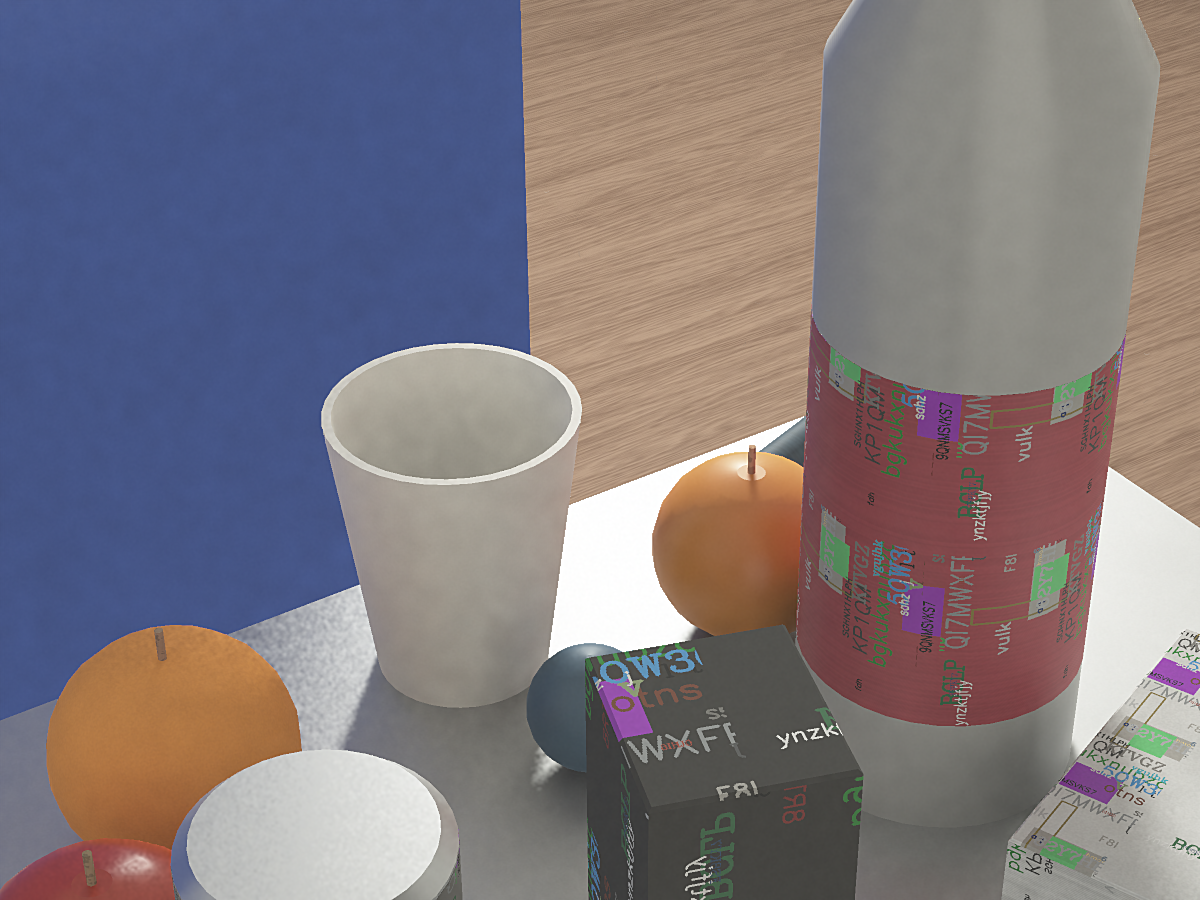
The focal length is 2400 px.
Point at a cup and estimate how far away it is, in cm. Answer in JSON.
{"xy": [461, 538], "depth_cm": 72.6}
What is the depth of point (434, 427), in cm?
78.8
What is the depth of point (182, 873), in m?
0.541
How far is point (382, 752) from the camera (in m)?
0.757
